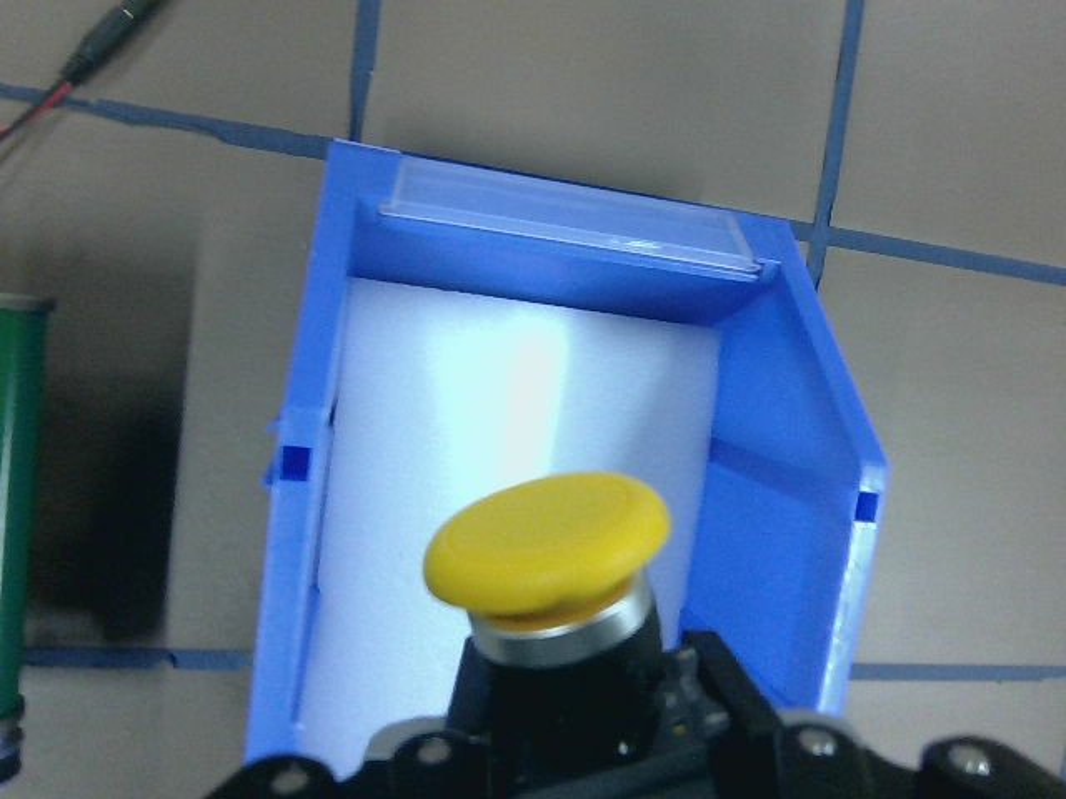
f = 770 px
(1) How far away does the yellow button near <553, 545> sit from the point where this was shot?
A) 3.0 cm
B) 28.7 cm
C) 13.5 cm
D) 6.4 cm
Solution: C
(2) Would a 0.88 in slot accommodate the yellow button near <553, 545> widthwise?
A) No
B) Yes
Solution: A
